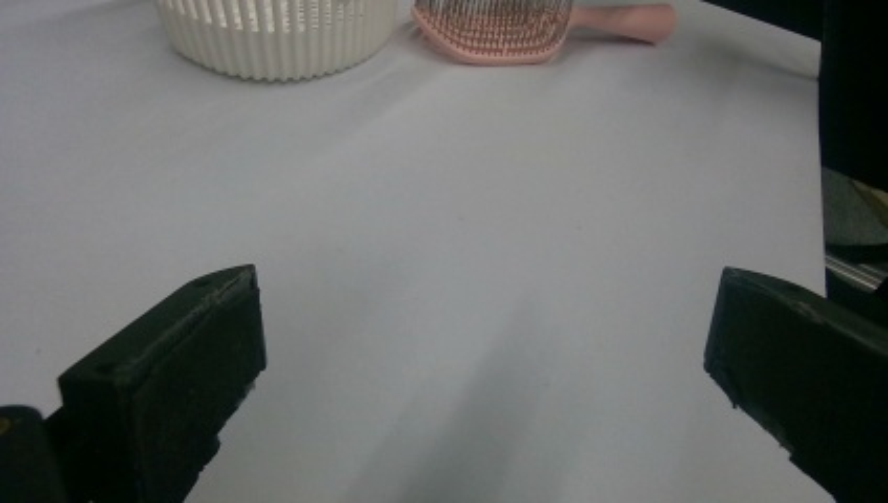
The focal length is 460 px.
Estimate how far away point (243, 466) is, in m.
0.138
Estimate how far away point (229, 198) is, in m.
0.206
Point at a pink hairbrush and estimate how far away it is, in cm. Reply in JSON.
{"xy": [489, 32], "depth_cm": 32.9}
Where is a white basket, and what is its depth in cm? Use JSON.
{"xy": [256, 38], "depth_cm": 24.4}
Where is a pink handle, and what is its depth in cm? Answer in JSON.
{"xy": [641, 24], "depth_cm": 36.5}
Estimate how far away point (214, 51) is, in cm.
25.1
